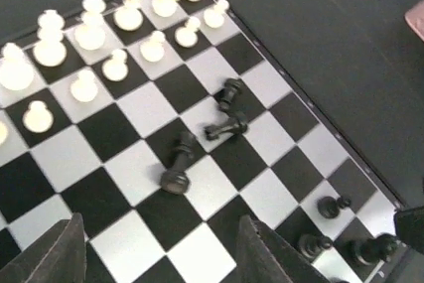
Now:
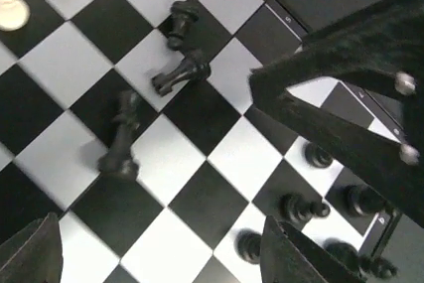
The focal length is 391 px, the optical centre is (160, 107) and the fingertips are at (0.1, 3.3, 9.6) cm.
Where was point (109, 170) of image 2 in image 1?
[168, 181]
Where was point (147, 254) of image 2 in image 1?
[187, 253]
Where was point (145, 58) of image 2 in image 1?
[201, 113]
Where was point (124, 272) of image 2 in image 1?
[168, 262]
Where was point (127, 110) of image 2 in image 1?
[186, 144]
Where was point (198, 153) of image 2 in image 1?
[232, 187]
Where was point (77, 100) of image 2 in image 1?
[151, 134]
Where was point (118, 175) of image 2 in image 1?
[174, 185]
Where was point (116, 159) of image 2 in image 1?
[174, 173]
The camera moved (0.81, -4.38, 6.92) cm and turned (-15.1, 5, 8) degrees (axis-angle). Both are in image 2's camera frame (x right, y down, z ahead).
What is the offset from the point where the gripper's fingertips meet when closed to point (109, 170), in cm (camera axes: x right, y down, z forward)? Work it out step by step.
Match in image 1: (168, 181)
Lens distortion: small
Without the rotation = (168, 181) rotated by (15.1, -5, -8) degrees = (137, 78)
Disparity in y = 78 - 170 = -92 px
Pixels from centre = 78 - 107 = -29 px
Depth = (focal length * move down - pixels from centre * move ahead) / disparity = (391 * (-4.38) - (-29) * 6.92) / (-92) = (-1712.58 - (-200.68)) / (-92) = -1511.9 / (-92) = 16.4 cm
Right of the camera = (x - centre x) * depth / focal length = (109 - 160) * 16.4 / 391 = -2.1 cm
Down from the camera = (y - centre y) * depth / focal length = (170 - 107) * 16.4 / 391 = 2.6 cm
Offset = (right, down, depth) - fingertips = (-2.1, 2.6, 16.4) - (0.1, 3.3, 9.6) = (-2.2, -0.7, 6.8) cm
Between the fingers? no
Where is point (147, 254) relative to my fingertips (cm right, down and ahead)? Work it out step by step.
Match in image 1: (187, 253)
Lens distortion: small
Without the rotation = (187, 253) rotated by (15.1, -5, -8) degrees = (164, 141)
Disparity in y = 141 - 254 = -113 px
Pixels from centre = 141 - 107 = 34 px
Depth = (focal length * move down - pixels from centre * move ahead) / disparity = (391 * (-4.38) - 34 * 6.92) / (-113) = (-1712.58 - 235.28) / (-113) = -1947.86 / (-113) = 17.2 cm
Right of the camera = (x - centre x) * depth / focal length = (147 - 160) * 17.2 / 391 = -0.6 cm
Down from the camera = (y - centre y) * depth / focal length = (254 - 107) * 17.2 / 391 = 6.5 cm
Offset = (right, down, depth) - fingertips = (-0.6, 6.5, 17.2) - (0.1, 3.3, 9.6) = (-0.7, 3.2, 7.6) cm
Between the fingers? no
